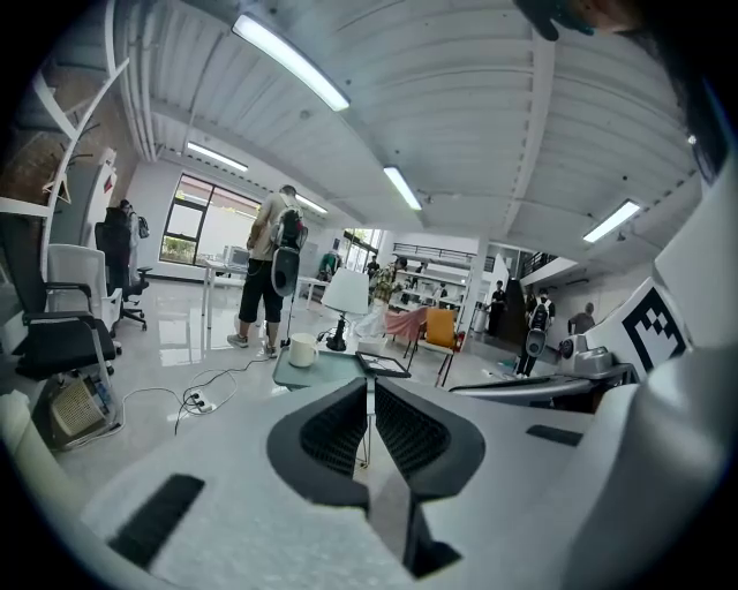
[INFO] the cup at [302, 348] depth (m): 0.5
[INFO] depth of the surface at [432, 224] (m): 4.2
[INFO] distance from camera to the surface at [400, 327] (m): 2.6
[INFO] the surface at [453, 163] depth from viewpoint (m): 2.0
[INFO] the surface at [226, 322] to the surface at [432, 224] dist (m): 4.8
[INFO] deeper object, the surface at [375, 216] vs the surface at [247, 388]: surface at [375, 216]
